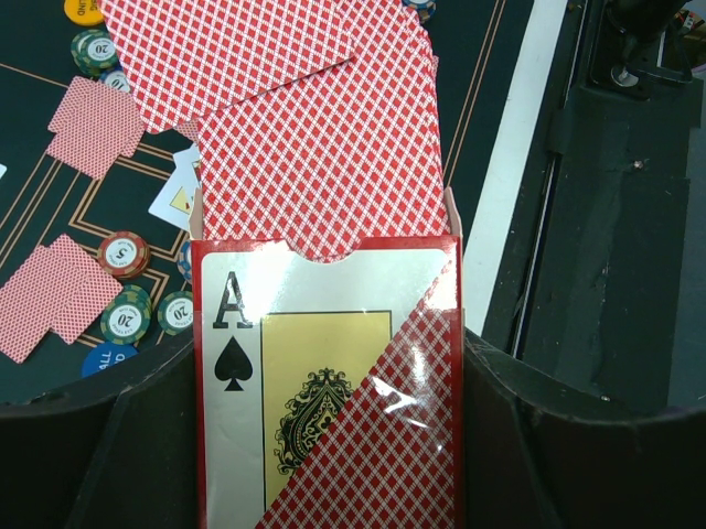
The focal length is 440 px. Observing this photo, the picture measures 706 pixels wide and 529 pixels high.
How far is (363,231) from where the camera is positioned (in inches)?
4.23

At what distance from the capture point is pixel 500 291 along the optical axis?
0.402 metres

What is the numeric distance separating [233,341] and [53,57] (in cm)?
49.4

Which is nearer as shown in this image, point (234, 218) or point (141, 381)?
point (141, 381)

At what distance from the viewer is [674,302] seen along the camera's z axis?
40.4 cm

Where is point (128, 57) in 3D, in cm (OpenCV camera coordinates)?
(-5.9, -5.6, 11.3)

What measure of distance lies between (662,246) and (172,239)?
46.8 cm

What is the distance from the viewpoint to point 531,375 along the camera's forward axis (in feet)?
0.293

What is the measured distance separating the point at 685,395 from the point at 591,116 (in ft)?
0.944

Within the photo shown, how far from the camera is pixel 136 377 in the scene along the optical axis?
8.5 cm

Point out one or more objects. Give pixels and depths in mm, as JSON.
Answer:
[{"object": "card box", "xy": [332, 386], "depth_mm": 102}]

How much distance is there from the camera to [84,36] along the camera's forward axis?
42.4cm

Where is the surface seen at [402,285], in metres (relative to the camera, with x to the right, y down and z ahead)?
(0.012, 0.004, 0.104)

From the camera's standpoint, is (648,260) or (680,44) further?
(680,44)

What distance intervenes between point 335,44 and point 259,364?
0.087 metres

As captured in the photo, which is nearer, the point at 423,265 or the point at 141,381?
the point at 141,381

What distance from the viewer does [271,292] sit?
0.102 meters

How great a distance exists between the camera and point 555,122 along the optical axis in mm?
453
